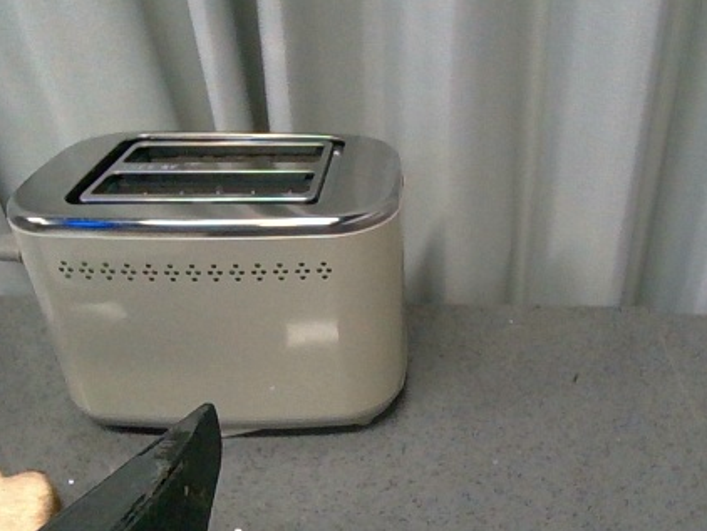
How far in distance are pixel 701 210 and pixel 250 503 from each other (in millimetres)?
459

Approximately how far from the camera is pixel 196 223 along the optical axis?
40.5 cm

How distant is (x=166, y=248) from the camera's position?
16.28 inches

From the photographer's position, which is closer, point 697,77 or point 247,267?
point 247,267

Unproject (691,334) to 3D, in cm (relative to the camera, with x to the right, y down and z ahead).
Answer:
(30.6, 6.2, 57.4)

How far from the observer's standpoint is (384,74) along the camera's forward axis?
1.940 ft

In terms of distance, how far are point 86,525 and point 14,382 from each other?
0.558 metres

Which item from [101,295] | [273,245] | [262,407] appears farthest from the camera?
[262,407]

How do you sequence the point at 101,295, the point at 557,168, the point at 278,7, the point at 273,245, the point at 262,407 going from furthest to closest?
the point at 557,168, the point at 278,7, the point at 262,407, the point at 101,295, the point at 273,245

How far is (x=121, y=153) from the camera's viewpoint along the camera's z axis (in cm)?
50.5

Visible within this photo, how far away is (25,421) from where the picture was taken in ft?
1.740

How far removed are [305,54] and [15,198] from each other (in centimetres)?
25.2

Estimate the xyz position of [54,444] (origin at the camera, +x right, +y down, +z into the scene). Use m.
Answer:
(-0.216, 0.131, 0.506)

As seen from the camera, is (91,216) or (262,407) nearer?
(91,216)

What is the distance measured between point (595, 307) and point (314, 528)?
0.347 metres

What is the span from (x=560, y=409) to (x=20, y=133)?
53.2 cm

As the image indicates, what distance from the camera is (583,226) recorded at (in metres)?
0.599

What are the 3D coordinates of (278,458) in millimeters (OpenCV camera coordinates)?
(-52, 136, 478)

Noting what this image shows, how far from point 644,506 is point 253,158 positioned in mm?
365

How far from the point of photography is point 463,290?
64.8cm

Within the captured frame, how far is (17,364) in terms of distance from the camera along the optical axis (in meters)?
0.593

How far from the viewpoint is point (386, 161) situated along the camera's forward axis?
1.560ft
